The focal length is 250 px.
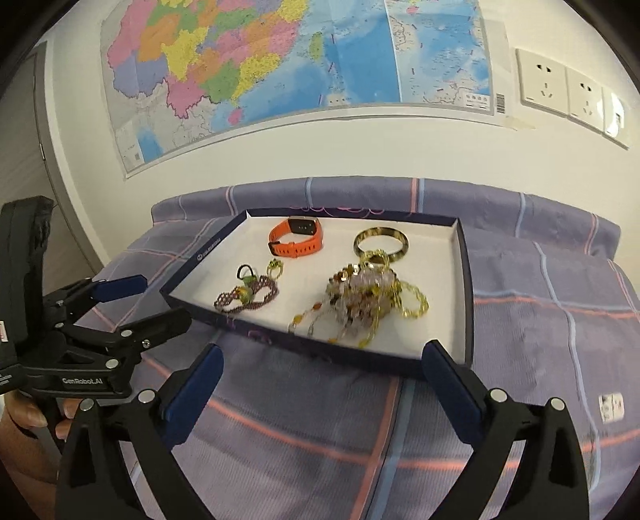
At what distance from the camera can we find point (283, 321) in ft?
0.70

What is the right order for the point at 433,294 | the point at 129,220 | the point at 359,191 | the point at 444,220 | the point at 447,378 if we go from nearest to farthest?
the point at 447,378 < the point at 433,294 < the point at 444,220 < the point at 359,191 < the point at 129,220

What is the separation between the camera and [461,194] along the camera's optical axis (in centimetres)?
29.3

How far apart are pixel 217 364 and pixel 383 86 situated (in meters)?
0.36

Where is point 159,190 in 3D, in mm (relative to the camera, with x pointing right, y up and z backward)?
(-444, 237, -535)

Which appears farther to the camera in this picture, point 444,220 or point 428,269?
point 444,220

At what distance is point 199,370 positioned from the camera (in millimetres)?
81

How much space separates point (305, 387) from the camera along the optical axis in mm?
165

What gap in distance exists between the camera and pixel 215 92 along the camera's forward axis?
0.32 metres

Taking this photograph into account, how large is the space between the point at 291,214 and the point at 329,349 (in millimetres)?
222

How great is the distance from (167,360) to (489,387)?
27.9 cm

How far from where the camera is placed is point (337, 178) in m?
0.36

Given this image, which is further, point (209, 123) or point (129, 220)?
point (129, 220)

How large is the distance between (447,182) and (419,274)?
0.571 ft

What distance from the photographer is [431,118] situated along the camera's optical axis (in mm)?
260

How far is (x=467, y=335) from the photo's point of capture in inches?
5.69

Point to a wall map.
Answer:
(280, 60)

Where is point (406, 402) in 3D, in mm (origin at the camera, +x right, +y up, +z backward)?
(57, -84, -141)
